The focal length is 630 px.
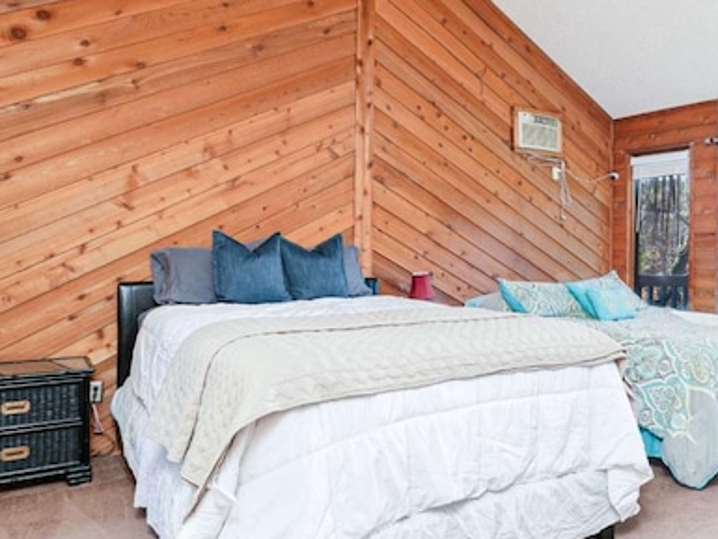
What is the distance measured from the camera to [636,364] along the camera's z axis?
2.89m

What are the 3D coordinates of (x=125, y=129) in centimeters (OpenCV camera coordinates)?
(-121, -75, 352)

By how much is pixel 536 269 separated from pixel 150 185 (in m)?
2.92

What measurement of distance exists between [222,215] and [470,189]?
1.82 m

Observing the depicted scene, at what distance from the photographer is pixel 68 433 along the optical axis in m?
3.04

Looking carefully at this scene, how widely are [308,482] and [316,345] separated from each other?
0.40 meters

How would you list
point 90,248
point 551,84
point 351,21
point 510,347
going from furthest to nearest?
1. point 551,84
2. point 351,21
3. point 90,248
4. point 510,347

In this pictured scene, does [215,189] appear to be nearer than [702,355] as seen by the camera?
No

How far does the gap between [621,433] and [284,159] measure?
2572mm

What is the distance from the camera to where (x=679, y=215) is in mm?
4813

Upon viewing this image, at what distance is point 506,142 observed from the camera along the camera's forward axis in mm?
4782

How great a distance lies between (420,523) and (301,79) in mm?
2906

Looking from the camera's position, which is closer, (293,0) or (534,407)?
(534,407)

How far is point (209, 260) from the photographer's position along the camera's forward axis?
11.3ft

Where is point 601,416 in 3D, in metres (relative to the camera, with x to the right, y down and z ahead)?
(0.87, 0.53, 2.20)

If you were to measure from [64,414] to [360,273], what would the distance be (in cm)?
166

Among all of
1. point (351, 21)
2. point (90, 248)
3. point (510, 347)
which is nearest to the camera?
point (510, 347)

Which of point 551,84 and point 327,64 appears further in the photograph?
point 551,84

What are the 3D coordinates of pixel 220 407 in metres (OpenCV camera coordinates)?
(-0.35, 0.36, 1.74)

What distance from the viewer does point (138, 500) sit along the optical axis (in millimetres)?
2547

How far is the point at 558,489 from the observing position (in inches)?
83.2

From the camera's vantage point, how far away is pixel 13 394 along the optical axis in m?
2.93

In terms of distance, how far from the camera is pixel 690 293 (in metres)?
4.62
